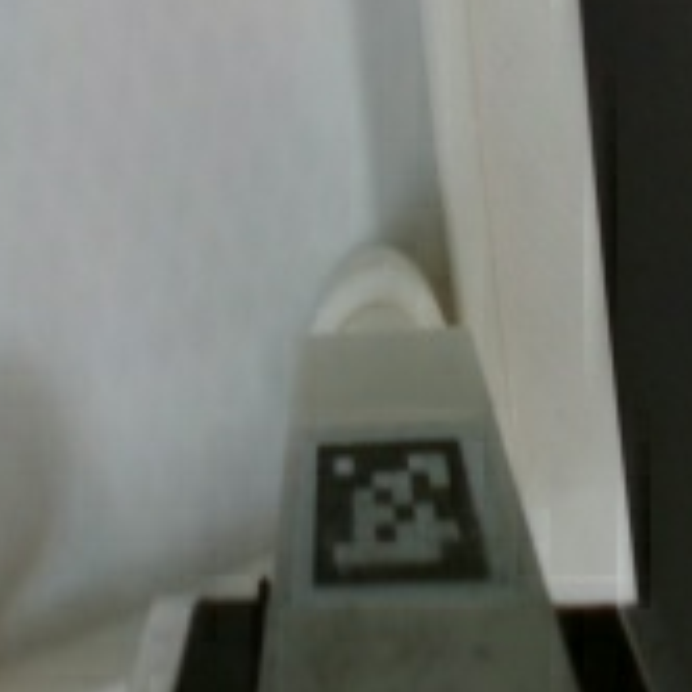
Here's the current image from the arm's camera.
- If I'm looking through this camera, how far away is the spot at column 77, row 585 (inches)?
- 6.5 inches
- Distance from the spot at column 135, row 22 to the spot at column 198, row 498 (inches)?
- 2.5 inches
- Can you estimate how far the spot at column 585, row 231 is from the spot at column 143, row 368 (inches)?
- 4.0 inches
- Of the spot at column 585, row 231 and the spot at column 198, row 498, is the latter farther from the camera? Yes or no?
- yes
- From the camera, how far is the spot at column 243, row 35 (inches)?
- 5.9 inches
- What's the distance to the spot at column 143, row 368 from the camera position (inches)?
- 6.3 inches
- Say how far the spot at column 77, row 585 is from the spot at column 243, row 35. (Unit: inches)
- 3.4 inches
